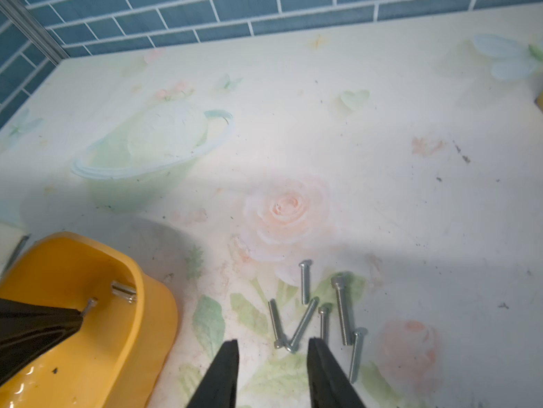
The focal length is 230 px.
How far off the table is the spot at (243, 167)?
approximately 0.0 cm
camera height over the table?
approximately 21.4 cm
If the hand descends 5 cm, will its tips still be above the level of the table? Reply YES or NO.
YES
